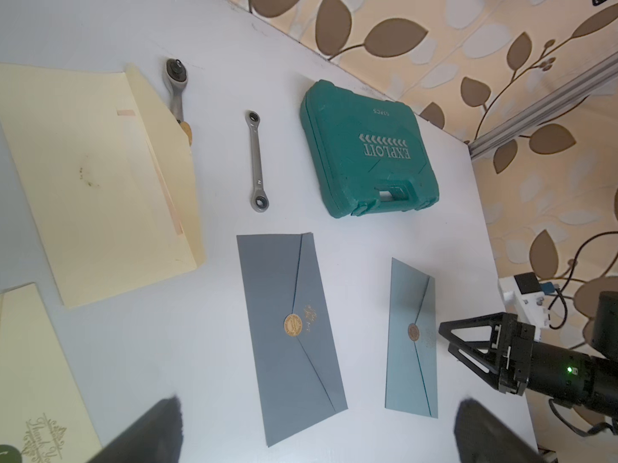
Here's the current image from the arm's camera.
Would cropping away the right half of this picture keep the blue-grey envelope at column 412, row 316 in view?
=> No
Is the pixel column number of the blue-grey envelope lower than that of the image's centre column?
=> No
